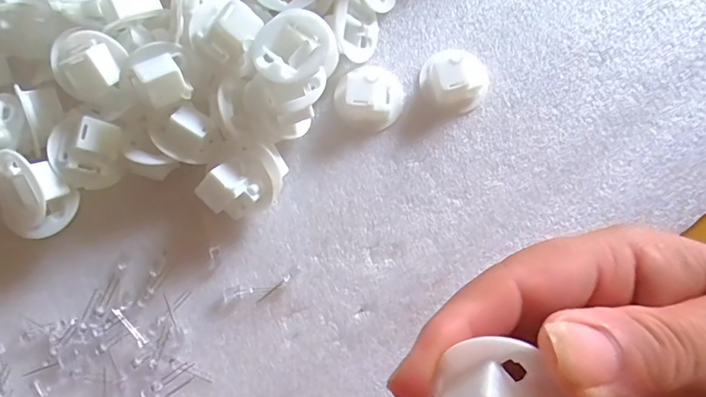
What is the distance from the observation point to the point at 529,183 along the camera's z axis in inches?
9.03

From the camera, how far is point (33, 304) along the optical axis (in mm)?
215

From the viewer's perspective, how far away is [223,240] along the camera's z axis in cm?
22.3

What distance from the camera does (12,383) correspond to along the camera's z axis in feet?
0.687

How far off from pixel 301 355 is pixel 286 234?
0.179 feet

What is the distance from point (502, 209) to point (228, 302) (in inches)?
5.27

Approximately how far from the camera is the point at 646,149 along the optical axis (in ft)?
0.767

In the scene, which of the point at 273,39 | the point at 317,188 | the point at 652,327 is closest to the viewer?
the point at 652,327

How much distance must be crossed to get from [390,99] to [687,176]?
147 mm

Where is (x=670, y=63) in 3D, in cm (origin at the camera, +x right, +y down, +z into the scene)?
(16.1, -6.8, 24.3)

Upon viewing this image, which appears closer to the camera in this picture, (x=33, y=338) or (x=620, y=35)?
(x=33, y=338)

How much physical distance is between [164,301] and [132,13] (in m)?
0.129

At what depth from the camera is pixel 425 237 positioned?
224 millimetres

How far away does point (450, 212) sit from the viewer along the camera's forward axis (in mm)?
227

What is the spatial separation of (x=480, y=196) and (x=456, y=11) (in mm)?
98

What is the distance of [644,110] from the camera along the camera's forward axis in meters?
0.238

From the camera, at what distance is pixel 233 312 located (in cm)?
21.7

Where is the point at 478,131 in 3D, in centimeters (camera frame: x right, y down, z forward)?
(6.1, -3.3, 23.4)

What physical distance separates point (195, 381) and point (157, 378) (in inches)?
0.64

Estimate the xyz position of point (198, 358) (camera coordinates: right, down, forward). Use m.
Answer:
(-0.068, 0.071, 0.212)

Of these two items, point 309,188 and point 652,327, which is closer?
point 652,327

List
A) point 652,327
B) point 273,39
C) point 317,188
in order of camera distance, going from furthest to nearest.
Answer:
point 317,188, point 273,39, point 652,327

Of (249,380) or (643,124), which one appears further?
(643,124)
